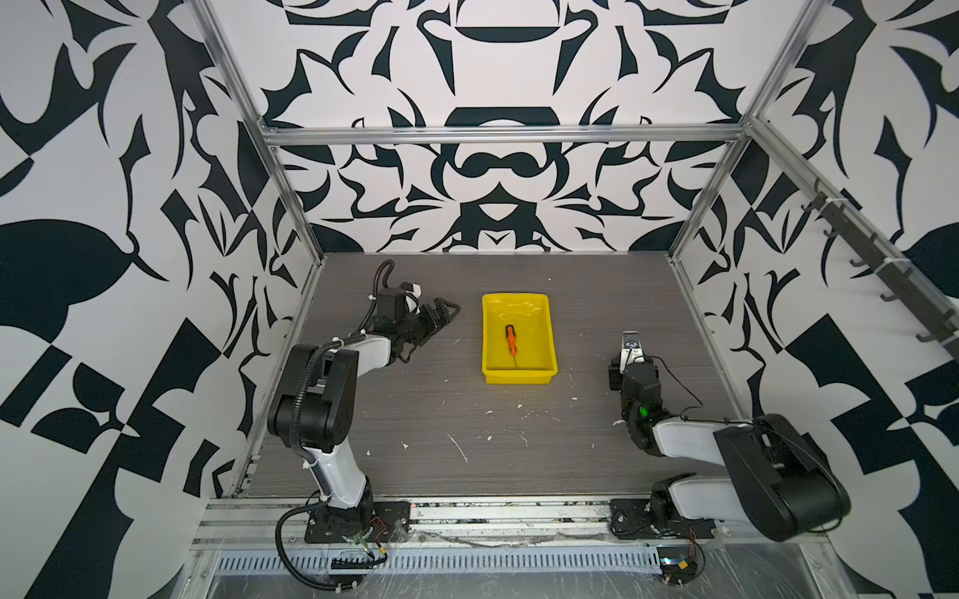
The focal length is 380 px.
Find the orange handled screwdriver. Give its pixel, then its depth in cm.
(510, 329), 102.4 cm
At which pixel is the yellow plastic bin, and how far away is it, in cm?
(530, 314), 108.1 cm
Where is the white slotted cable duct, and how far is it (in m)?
(246, 561), 0.716 m
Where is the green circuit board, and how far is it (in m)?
(676, 562), 0.720 m
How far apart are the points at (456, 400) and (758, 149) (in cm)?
92.0
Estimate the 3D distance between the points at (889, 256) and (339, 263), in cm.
128.1
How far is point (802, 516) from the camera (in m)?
0.42
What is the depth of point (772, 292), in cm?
87.6
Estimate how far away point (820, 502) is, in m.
0.43
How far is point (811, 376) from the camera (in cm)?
76.4
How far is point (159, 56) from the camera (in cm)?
67.9
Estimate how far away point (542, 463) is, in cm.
83.5
